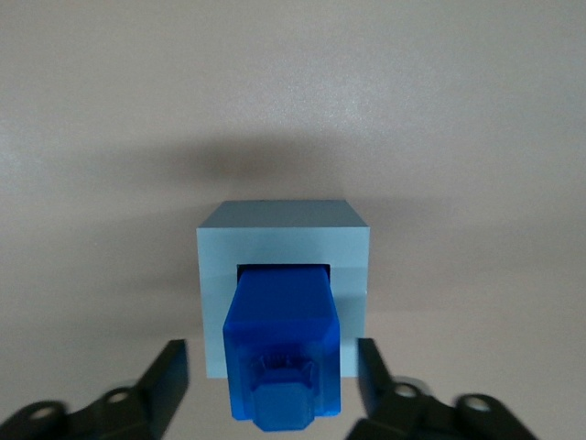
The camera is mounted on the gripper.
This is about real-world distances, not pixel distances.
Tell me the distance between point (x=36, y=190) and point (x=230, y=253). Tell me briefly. I'd say 170 millimeters.
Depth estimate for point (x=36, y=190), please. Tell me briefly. Roughly 253 millimeters.
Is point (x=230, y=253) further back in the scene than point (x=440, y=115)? no
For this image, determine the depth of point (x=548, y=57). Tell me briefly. Looks like 241 millimeters.
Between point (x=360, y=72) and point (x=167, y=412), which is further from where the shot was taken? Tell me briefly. Point (x=360, y=72), by depth.
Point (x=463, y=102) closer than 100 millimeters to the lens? no
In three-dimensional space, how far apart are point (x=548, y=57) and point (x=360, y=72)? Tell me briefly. Around 131 millimeters, point to point.
